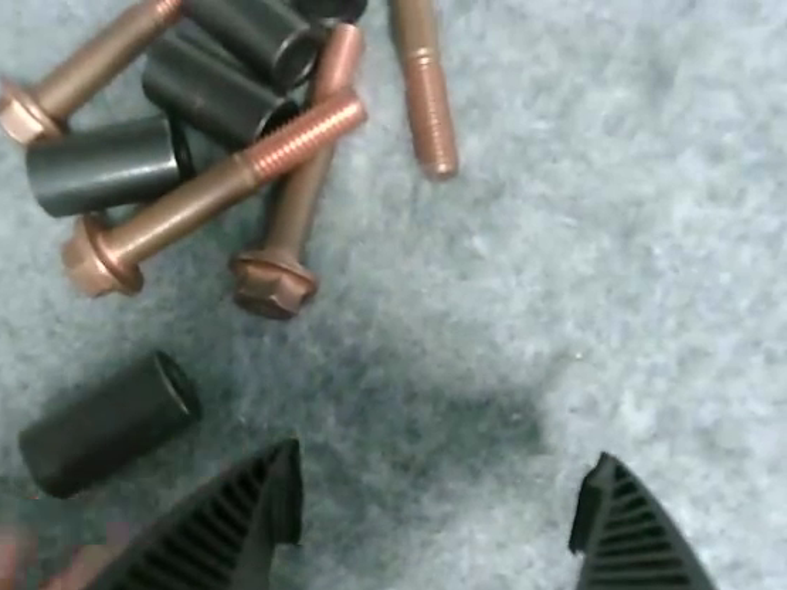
Prompt: For the lone black sleeve, is its width over 3.6 centimeters? Return a boolean.
Response: False

